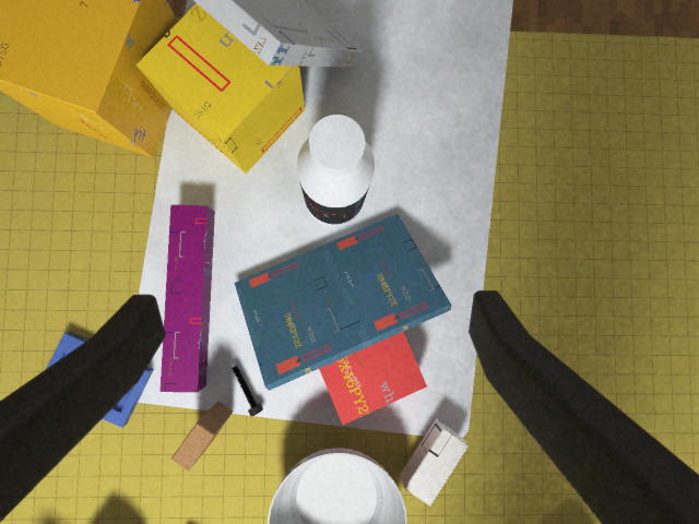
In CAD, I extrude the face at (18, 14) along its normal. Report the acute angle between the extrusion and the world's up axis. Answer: approx. 0°
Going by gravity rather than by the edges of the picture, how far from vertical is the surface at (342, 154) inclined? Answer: approx. 90°
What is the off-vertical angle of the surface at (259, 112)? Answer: approx. 0°
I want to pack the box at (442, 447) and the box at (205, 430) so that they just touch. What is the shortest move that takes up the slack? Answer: approx. 5.7 inches
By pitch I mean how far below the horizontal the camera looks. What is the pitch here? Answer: approx. 85°
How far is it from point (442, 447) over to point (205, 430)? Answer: approx. 6.9 inches
